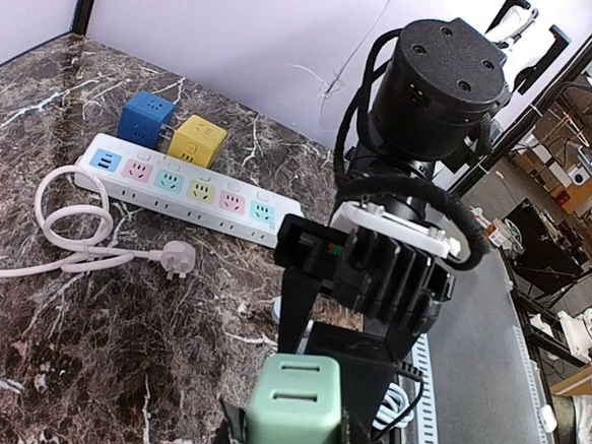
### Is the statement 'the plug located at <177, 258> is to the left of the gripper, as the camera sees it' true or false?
True

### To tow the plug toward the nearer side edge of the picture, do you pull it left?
Yes

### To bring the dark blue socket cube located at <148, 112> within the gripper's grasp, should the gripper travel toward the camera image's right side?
No

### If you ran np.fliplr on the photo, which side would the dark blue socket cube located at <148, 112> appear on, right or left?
Right

